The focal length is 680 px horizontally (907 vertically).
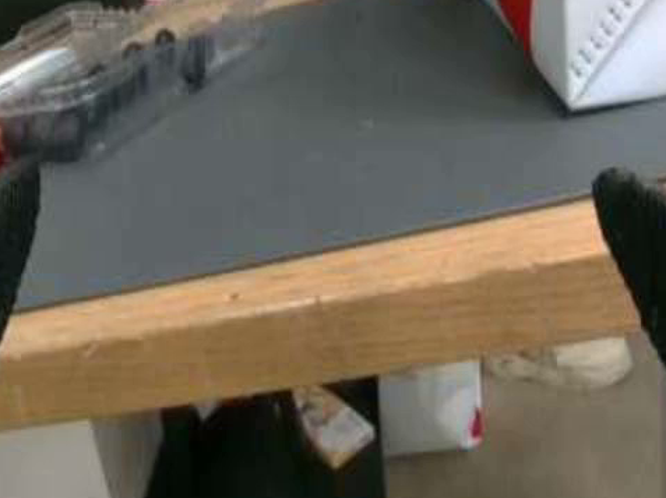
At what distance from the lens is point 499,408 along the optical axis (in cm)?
143.0

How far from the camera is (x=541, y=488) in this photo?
126.9 centimetres

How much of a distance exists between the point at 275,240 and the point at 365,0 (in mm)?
324

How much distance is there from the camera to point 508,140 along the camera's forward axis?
27.1 cm

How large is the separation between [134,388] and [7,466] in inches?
41.71

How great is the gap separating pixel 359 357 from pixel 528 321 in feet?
0.165

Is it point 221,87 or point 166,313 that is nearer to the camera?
point 166,313

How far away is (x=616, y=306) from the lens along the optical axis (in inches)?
8.20

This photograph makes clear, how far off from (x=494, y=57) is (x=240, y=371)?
0.664 ft

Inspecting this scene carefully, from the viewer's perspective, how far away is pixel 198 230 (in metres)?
0.260

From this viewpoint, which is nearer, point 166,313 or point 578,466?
point 166,313

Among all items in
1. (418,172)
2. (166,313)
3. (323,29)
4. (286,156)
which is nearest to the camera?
(166,313)

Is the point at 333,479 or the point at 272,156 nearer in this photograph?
the point at 272,156

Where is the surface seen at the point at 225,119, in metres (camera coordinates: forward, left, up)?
(0.358, 0.058, 0.052)

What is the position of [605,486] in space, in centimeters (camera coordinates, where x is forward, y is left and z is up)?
(125.1, -45.9, -29.9)

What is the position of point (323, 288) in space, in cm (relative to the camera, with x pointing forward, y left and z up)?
(21.4, 0.3, -0.9)

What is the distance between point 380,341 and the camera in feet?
0.698

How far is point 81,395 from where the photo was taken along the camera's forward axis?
221 millimetres

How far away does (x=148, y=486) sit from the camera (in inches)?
50.21

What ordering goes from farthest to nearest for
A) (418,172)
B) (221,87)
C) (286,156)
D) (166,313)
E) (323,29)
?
(323,29), (221,87), (286,156), (418,172), (166,313)

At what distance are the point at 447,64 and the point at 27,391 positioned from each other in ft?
0.782

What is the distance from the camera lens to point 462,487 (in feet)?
4.231

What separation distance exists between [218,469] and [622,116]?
3.664 feet
